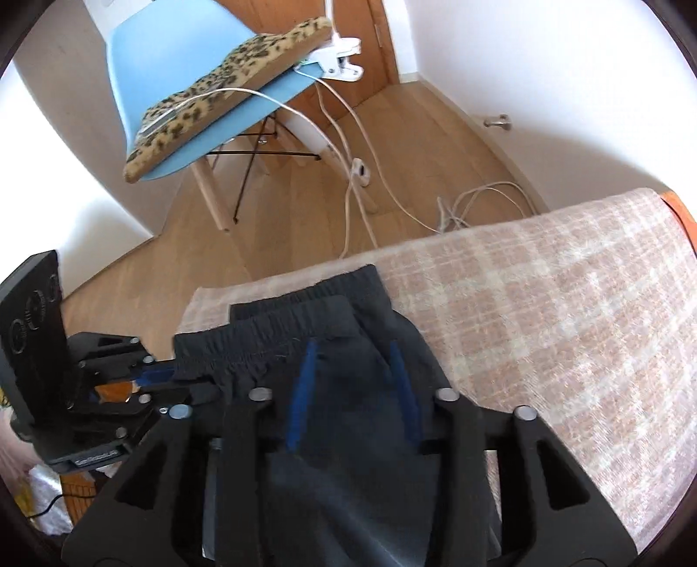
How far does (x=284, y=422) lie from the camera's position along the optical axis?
0.237ft

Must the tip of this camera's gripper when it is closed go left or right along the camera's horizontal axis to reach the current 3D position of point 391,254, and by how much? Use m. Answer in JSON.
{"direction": "right", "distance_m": 0.029}

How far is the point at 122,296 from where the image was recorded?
2.837 feet

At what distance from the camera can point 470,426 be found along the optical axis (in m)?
0.063

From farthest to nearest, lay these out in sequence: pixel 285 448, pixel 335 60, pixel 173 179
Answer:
pixel 173 179 → pixel 335 60 → pixel 285 448

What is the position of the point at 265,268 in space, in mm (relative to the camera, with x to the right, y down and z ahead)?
(-233, -19, 748)

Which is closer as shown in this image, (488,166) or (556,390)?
(556,390)

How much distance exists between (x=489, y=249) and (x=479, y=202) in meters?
0.579

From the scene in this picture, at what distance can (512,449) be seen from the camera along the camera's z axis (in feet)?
0.179

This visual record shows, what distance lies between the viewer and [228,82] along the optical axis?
0.886 ft

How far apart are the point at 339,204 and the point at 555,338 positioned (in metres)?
0.727

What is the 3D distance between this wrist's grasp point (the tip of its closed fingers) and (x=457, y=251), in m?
0.095

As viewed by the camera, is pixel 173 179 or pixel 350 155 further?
pixel 173 179

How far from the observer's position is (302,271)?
0.235m

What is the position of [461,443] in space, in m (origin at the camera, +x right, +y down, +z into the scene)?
(0.030, 0.044, 0.056)

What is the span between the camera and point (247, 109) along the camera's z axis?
0.321 metres

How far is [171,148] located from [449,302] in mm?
370

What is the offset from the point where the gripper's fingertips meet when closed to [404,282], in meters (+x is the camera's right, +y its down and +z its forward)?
(0.034, -0.032, 0.037)

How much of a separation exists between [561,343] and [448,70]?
1025 millimetres

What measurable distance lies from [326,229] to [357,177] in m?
0.191

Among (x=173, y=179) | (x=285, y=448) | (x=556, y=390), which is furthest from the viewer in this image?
(x=173, y=179)

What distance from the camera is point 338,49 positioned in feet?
1.010

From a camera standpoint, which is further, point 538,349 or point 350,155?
point 350,155

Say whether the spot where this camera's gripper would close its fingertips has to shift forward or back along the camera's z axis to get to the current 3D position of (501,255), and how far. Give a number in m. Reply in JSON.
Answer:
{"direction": "forward", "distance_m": 0.027}

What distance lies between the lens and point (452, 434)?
0.060 meters

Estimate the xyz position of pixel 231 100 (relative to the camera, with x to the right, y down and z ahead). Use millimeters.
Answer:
(-158, -238, 284)

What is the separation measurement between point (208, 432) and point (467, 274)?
0.157 m
